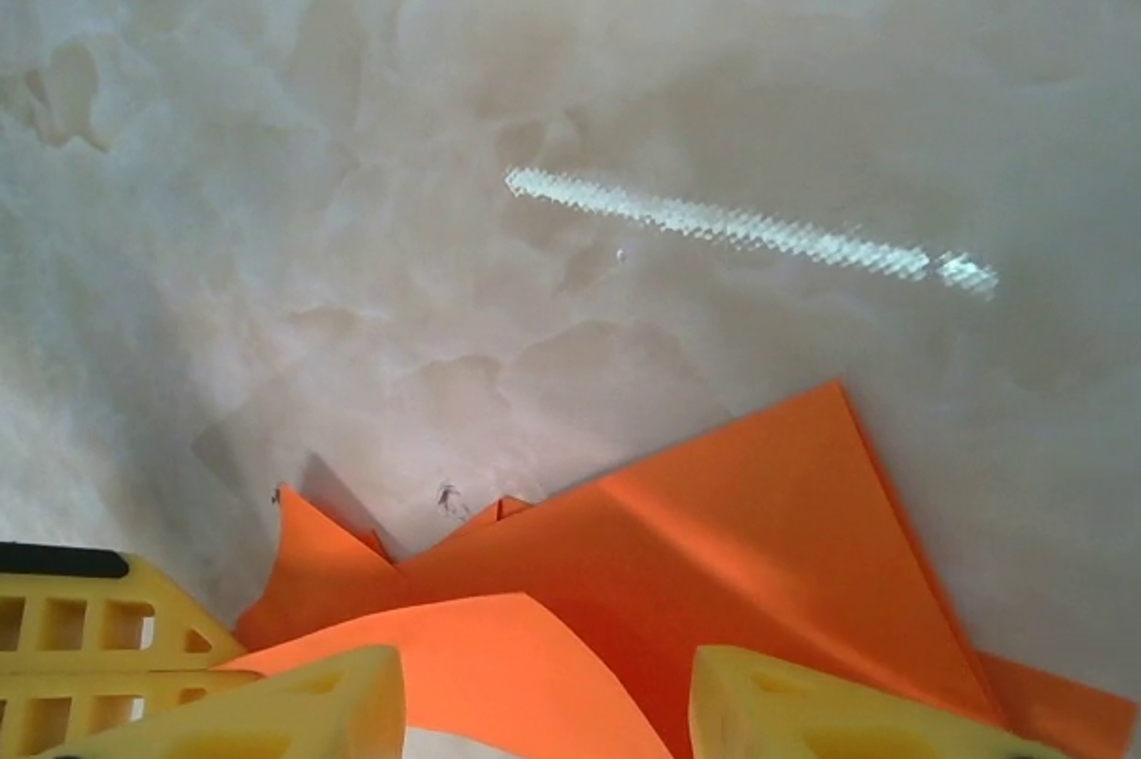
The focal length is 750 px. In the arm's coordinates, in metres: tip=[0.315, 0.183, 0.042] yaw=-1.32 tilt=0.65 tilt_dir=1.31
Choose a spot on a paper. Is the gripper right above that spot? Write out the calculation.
Paper: pixel (733, 544)
Spot straight below the gripper: (661, 592)
Gap right in the image ≈ 0.012 m
Gap up in the image ≈ 0.010 m
Image right, in the arm's axes = (cos(yaw), sin(yaw)) = (cos(-1.32), sin(-1.32)) = (0.248, -0.969)
Image up, in the arm's axes = (-sin(yaw), cos(yaw)) = (0.969, 0.248)
Move = gap right × image right + gap up × image up = 0.012 × (0.248, -0.969) + 0.010 × (0.969, 0.248) = (0.013, -0.009) m
New position = tip + move = (0.315, 0.183) + (0.013, -0.009) = (0.328, 0.174) m
Length of the move = √(0.013² + (-0.009)²) = 0.016 m
Lined up (within 0.02 m)? 0.016 < 0.02, so yes
